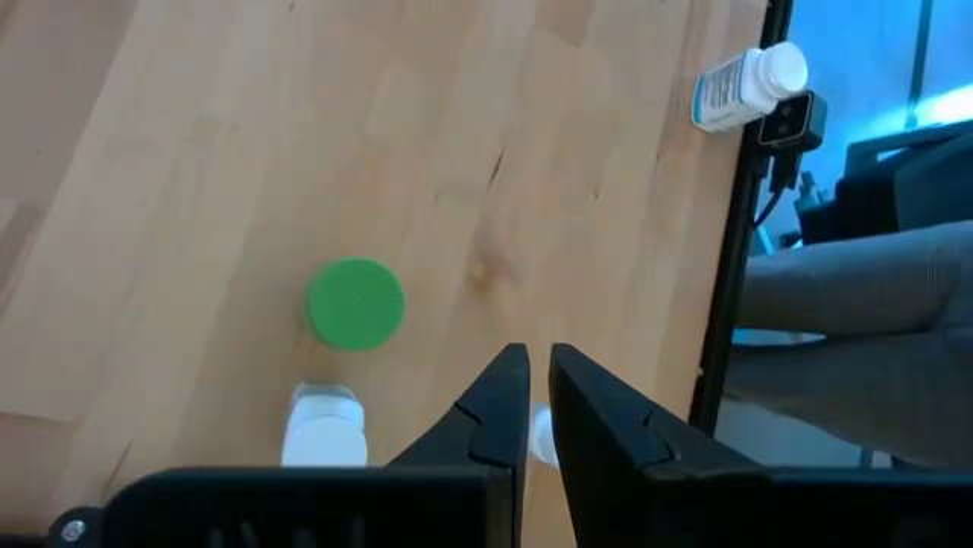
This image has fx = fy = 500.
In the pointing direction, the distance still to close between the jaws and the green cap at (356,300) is twelve centimetres.
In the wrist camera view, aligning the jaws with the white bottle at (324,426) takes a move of nine centimetres left and nine centimetres down.
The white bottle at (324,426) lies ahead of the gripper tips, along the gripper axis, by ten centimetres.
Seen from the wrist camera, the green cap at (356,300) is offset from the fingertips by seven centimetres left.
